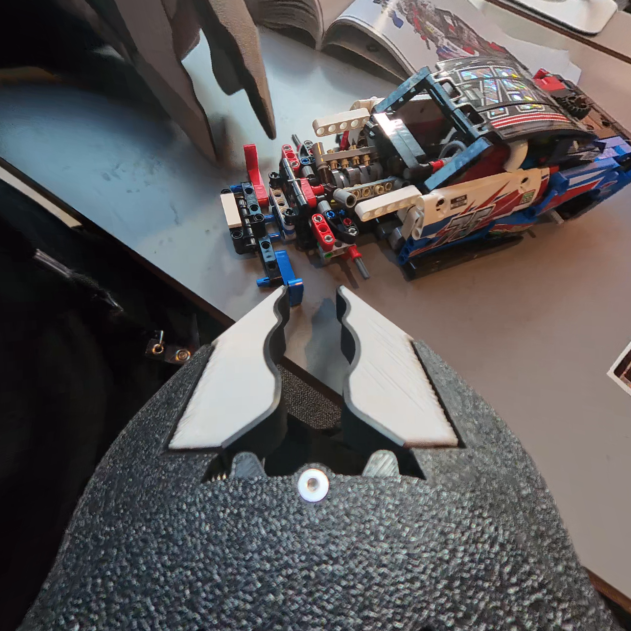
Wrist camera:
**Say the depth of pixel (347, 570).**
Looks like 4.1 cm.

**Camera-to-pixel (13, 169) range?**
I'd say 18.9 cm.

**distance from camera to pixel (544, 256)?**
20.5 cm, roughly.

